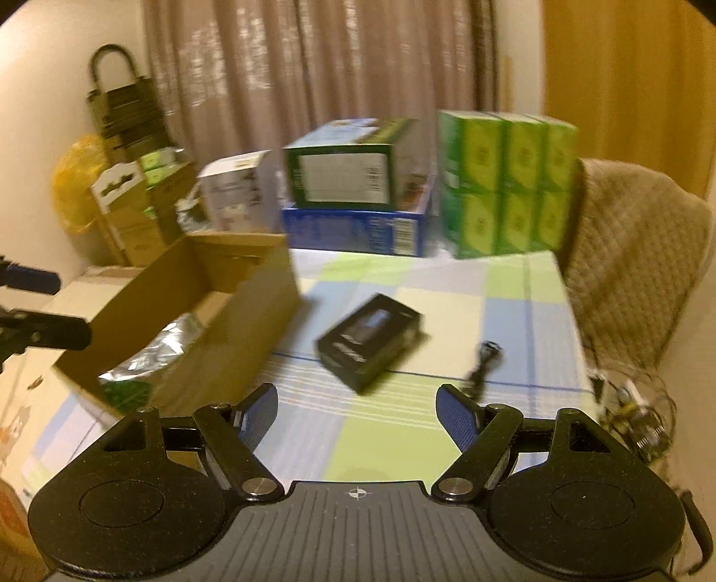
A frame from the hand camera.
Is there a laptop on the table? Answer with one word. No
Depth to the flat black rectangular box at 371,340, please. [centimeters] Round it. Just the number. 41
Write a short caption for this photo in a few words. Robot gripper facing a table of boxes
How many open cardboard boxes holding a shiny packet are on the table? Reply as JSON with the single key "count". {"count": 1}
